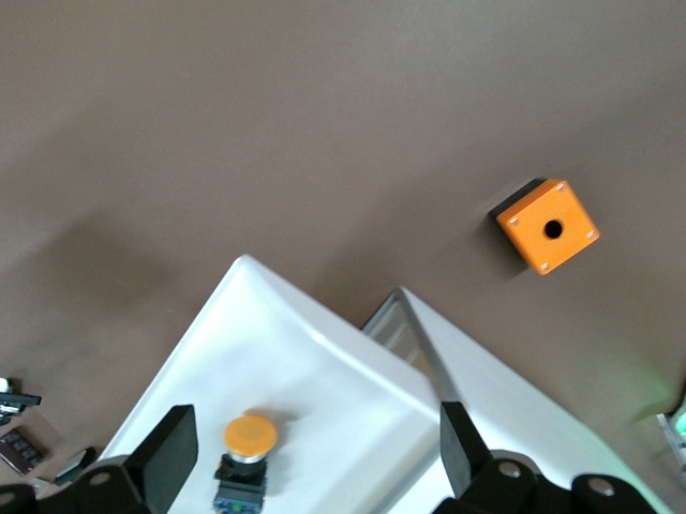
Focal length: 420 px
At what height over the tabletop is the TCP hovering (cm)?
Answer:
About 35.5 centimetres
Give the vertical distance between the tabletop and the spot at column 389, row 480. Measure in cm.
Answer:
About 22.6 centimetres
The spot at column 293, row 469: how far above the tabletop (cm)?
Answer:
About 21.8 centimetres
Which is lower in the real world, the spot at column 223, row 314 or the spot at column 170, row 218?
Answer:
The spot at column 170, row 218
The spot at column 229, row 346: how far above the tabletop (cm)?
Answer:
About 21.9 centimetres
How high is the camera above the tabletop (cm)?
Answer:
About 49.7 centimetres
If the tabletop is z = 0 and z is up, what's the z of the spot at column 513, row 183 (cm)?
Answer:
About 0.0 centimetres
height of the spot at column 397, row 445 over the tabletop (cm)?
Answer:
About 22.1 centimetres
